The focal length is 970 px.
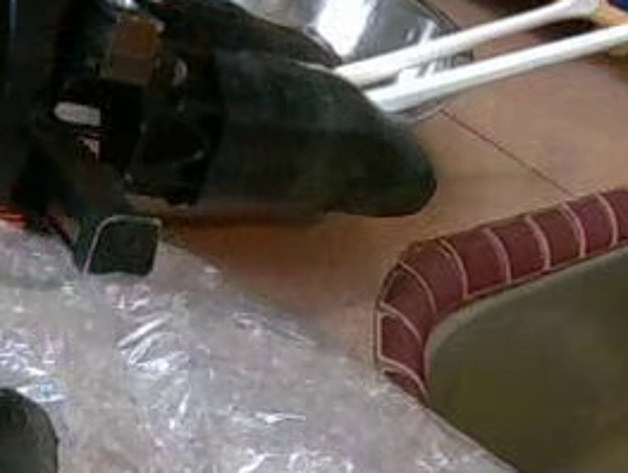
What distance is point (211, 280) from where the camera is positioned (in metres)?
0.16

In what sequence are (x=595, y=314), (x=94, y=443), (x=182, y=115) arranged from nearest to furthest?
(x=94, y=443), (x=182, y=115), (x=595, y=314)

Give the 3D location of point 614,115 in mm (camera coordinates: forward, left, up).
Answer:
(376, -114, 45)

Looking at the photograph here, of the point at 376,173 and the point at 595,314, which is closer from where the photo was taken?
the point at 376,173

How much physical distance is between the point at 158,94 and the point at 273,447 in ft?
0.22

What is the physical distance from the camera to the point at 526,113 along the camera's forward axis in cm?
35.8

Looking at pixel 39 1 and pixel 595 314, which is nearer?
pixel 39 1

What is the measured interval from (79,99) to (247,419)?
0.205 ft

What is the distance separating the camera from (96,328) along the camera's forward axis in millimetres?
139

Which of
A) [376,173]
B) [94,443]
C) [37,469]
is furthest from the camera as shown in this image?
[376,173]

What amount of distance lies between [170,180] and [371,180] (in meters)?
0.06

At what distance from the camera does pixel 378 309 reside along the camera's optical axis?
0.23 metres

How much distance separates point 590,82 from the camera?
0.40 m

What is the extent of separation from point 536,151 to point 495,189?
0.04 metres

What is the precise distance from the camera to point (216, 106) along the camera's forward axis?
17.2 centimetres

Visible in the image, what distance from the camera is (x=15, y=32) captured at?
0.14m

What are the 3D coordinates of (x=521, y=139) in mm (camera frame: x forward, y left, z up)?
(337, -71, 32)

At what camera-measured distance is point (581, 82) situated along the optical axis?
0.40 meters

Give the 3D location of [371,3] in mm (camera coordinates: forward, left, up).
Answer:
(317, -18, 73)

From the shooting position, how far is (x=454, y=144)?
0.32 meters

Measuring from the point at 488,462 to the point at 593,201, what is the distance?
0.623 feet

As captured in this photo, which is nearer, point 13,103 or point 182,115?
point 13,103

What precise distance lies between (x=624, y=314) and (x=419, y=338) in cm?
13.6
